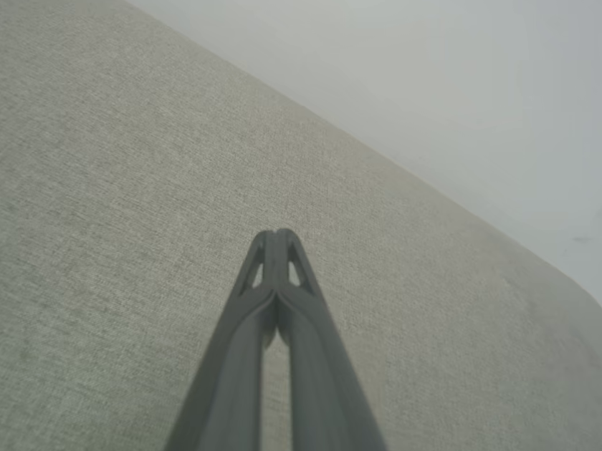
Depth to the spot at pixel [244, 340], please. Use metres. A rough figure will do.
0.07 m

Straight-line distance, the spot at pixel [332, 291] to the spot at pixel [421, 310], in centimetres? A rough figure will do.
9 cm

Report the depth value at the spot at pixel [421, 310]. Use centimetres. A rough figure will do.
29 cm

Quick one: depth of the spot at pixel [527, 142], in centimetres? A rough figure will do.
66 cm

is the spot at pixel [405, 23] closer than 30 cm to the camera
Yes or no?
No

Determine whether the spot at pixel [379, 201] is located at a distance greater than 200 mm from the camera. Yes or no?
Yes

